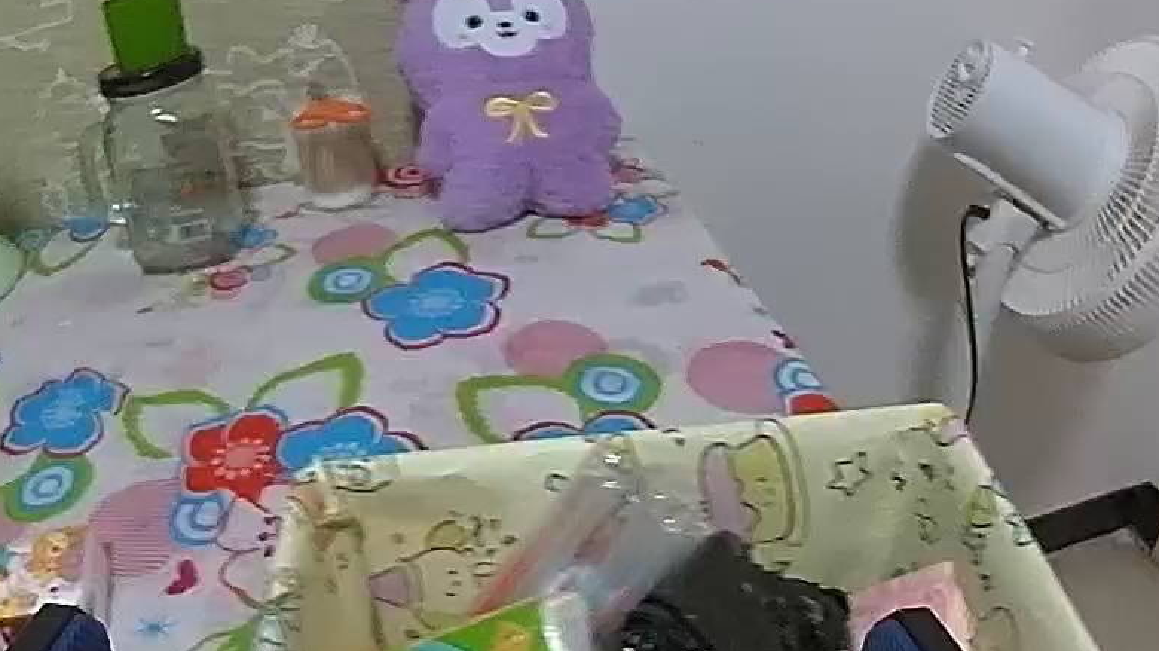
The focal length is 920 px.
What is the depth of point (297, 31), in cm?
65.1
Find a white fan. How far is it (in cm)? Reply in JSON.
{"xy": [1122, 165], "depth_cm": 57.0}
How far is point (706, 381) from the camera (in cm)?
43.4
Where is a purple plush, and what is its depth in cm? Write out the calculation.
Position in the image: (494, 31)
Edge pixels: (419, 99), (589, 65)
Apparent size = √((589 - 419)² + (99 - 65)²) = 173 px
Actual size ≈ 11.6 cm
Depth = focal length · actual size / apparent size = 920 · 11.6 / 173 = 61.7 cm
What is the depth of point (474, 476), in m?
0.25
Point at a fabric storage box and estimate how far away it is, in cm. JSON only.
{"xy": [387, 555], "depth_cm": 26.2}
